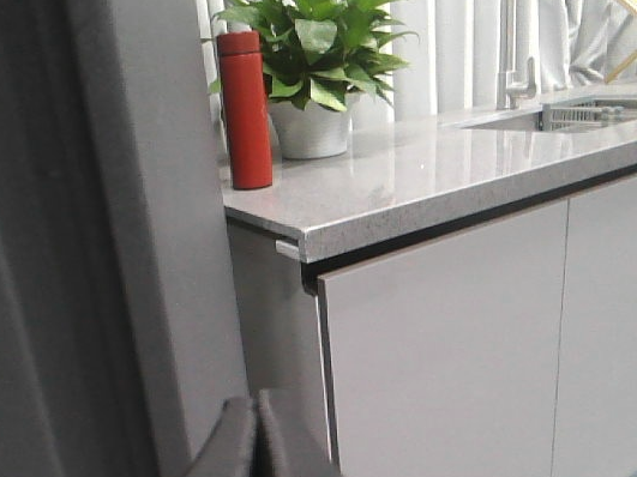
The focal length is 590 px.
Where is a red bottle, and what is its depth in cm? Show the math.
Location: (245, 110)
Opposite edges: (224, 111), (267, 107)
Span in the image = sqrt((267 - 224)**2 + (111 - 107)**2) = 43 px
Physical span ~ 7.2 cm
Distance from the camera = focal length * physical span / span in the image = 590 * 7.2 / 43 = 98.8 cm
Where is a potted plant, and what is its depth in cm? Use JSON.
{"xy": [313, 67], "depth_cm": 110.7}
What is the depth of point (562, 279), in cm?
106.9
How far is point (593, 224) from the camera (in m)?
1.06
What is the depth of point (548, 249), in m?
1.03
